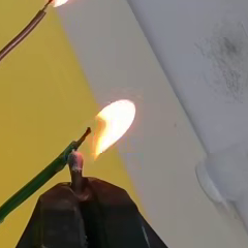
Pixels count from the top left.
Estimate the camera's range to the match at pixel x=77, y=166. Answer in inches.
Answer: About 4.0 in.
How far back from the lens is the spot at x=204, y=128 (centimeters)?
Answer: About 70.5 cm.
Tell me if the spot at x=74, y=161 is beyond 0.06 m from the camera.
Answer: Yes.
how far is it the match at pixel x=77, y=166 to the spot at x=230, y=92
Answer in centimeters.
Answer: Looks like 62.1 cm.
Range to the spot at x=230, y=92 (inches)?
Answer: It's roughly 27.3 in from the lens.
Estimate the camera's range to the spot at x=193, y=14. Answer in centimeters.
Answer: About 74.2 cm.
